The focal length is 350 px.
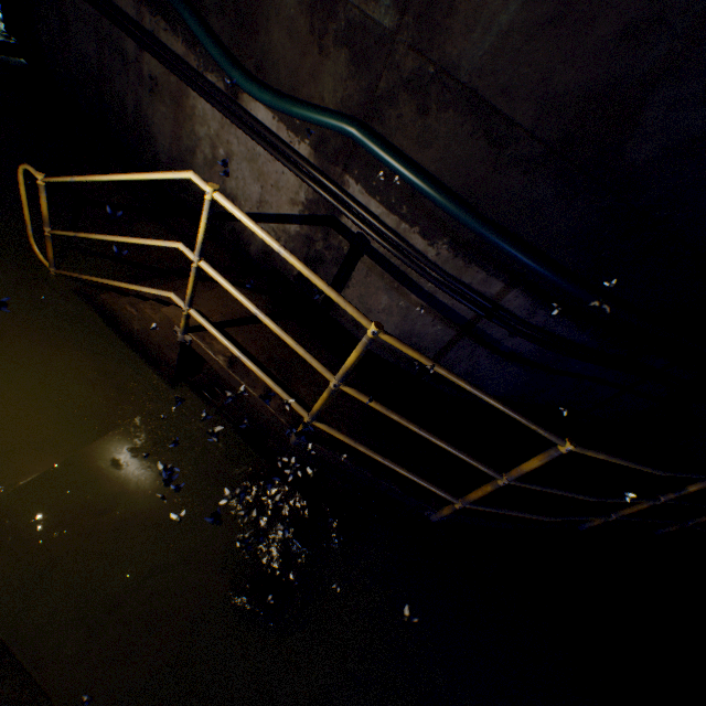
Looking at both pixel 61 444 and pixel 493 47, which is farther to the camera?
pixel 61 444

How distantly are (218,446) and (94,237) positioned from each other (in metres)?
2.02

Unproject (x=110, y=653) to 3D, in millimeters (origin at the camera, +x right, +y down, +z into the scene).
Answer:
(-1535, 1906, 2238)

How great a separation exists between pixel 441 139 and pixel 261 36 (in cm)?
176

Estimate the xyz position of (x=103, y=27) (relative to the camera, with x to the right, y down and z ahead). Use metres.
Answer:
(-2.60, -3.40, 3.68)

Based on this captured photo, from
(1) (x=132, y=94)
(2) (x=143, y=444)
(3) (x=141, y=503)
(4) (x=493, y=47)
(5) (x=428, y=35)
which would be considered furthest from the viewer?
(1) (x=132, y=94)

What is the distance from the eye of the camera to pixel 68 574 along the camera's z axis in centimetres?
238

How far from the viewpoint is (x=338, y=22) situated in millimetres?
2510

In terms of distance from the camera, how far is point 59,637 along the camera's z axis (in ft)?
7.16

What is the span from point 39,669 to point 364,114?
13.9 ft

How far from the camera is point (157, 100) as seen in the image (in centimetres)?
375

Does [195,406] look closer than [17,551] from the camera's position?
No

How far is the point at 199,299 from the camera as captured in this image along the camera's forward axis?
3.11 m

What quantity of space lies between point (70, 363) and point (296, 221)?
98.1 inches

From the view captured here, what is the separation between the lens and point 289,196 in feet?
11.3

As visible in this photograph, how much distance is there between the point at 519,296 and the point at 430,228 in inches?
37.0

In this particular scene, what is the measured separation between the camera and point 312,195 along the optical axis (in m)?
3.30

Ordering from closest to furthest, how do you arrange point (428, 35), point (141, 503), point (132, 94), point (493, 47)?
point (493, 47)
point (428, 35)
point (141, 503)
point (132, 94)

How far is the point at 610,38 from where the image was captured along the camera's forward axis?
175 cm

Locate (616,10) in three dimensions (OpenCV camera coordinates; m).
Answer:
(1.25, -1.63, 1.68)

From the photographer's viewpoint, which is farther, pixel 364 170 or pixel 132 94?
pixel 132 94

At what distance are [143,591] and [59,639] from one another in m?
0.47

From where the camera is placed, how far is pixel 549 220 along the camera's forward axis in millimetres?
2529
